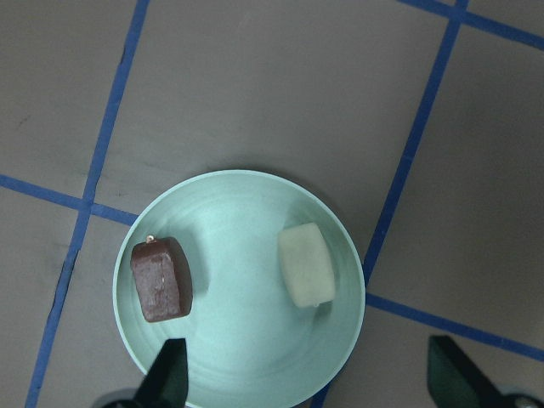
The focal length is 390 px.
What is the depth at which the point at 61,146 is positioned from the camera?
0.33m

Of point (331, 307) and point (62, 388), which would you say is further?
point (62, 388)

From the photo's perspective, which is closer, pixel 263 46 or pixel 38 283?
pixel 263 46

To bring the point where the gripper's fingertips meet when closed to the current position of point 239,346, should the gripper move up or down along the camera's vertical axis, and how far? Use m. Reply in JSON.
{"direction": "down", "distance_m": 0.064}

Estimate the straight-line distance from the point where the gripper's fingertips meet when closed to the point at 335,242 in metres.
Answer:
0.16

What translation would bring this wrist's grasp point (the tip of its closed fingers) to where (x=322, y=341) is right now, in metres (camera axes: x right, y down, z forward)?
(0.027, 0.056, 0.167)

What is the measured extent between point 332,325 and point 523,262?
167 millimetres

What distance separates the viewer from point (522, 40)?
31.0cm

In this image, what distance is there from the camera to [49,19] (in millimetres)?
319

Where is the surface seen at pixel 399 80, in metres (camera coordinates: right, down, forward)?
(0.099, -0.099, 0.315)

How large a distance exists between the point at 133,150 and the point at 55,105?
74mm

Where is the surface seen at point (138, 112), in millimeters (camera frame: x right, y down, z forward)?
(-113, -75, 324)

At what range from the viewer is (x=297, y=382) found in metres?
0.33

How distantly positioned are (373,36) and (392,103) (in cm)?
5.4

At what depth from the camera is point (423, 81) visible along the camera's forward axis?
0.32m

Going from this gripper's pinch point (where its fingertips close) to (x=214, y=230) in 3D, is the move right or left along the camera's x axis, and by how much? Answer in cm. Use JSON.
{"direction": "left", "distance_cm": 6.3}

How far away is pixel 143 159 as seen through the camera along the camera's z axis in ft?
1.07

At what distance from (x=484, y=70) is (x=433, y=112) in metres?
0.05

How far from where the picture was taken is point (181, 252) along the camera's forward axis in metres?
0.31

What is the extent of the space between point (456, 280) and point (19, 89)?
0.40 m

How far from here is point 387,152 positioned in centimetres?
32.1

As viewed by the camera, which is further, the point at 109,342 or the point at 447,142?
the point at 109,342

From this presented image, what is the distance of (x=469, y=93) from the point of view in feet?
1.03

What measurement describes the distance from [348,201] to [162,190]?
0.15 metres

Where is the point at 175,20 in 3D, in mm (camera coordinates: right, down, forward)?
(-81, -147, 316)
